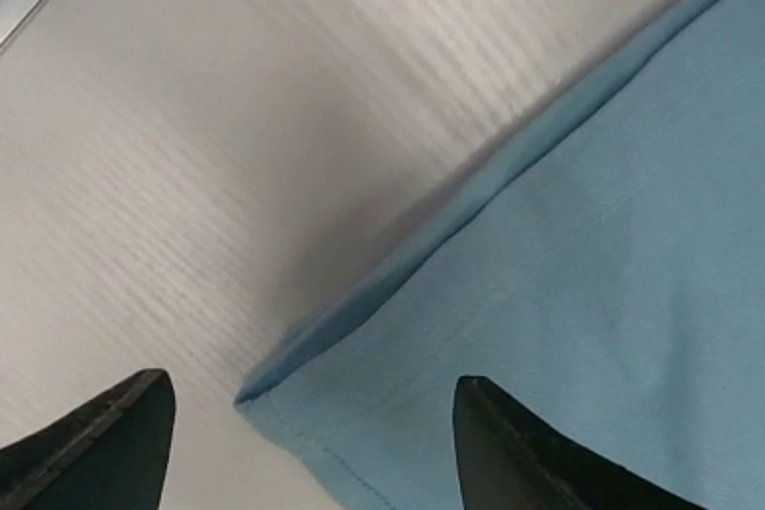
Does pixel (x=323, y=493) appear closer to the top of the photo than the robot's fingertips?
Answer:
no
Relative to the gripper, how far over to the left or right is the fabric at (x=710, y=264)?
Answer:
right: 115 millimeters
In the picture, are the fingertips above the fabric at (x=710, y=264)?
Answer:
no
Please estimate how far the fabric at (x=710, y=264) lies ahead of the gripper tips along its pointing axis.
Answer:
72 millimeters
